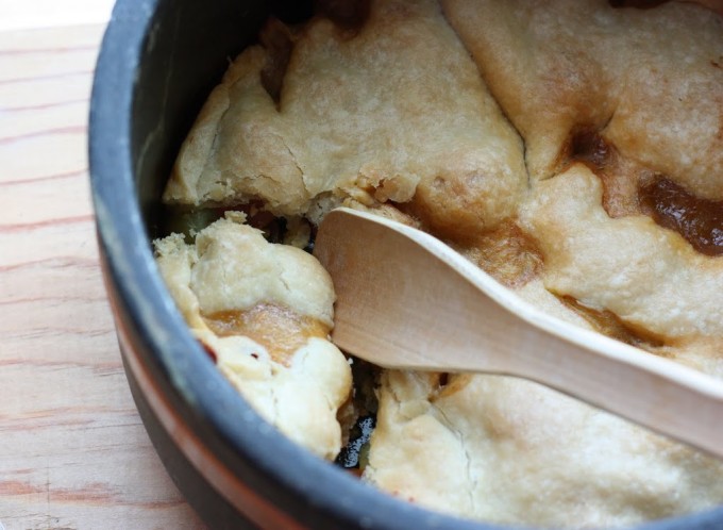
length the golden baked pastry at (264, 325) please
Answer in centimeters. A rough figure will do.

Estimated 8 centimeters.

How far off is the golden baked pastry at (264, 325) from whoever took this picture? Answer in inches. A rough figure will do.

The camera is 18 inches from the golden baked pastry at (264, 325).

